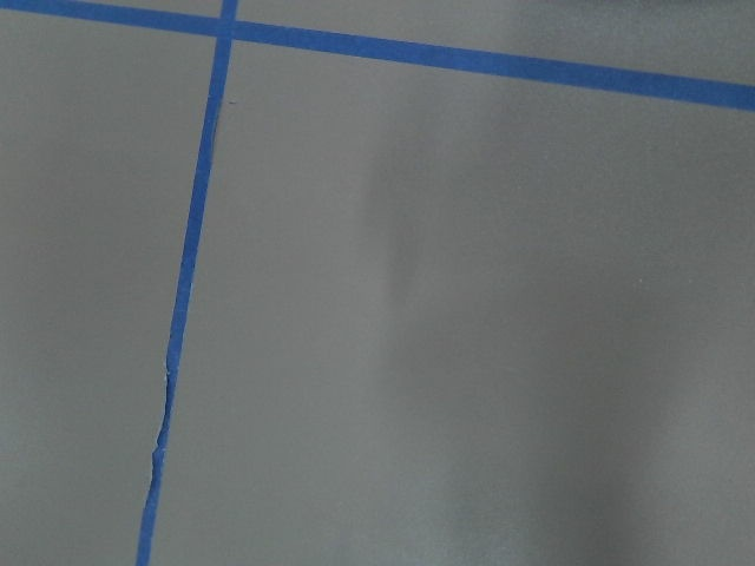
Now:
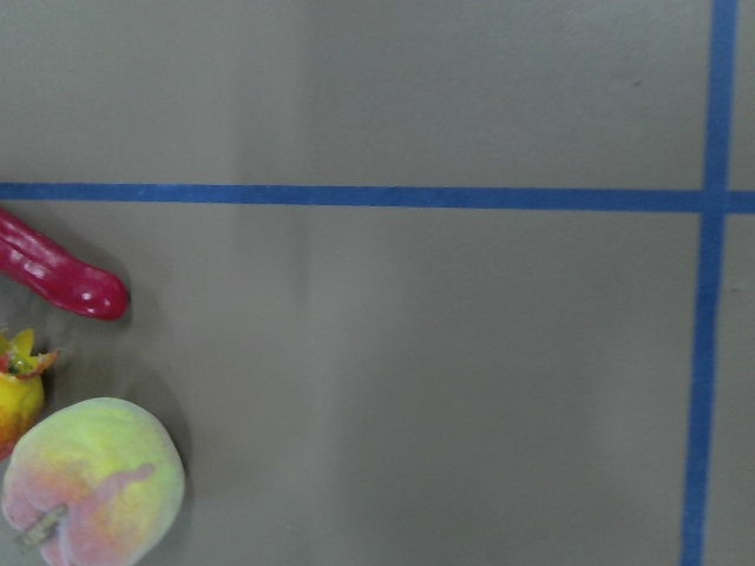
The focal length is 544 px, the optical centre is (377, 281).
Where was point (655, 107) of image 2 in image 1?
out of view
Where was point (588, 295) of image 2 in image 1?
[139, 96]
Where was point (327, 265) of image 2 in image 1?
out of view
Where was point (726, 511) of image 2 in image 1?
[209, 280]
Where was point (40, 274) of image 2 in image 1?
out of view
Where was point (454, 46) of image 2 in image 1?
out of view
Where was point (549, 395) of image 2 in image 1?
[107, 175]
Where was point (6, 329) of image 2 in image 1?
out of view
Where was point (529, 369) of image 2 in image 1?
[97, 153]
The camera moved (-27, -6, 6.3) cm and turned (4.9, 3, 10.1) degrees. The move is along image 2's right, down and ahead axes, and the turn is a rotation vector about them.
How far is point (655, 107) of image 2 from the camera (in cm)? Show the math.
Same point in image 1: out of view, so can't triangulate
Depth by eye ≈ 24.4 cm
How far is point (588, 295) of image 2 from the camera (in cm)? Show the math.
Same point in image 1: (139, 96)
Lens distortion: small
Corrected for the turn = (139, 96) rotated by (-4.9, -3, -10.1) degrees = (85, 189)
Disparity in x = 85 − 588 = -503 px
Pixels from centre = 85 − 377 = -292 px
Depth = (focal length × move right − pixels from centre × move ahead) ÷ disparity = (544 × (-27) − (-292) × 6.3) ÷ (-503) = (-14688 − (-1839.6)) ÷ (-503) = -12848.4 ÷ (-503) = 25.5 cm
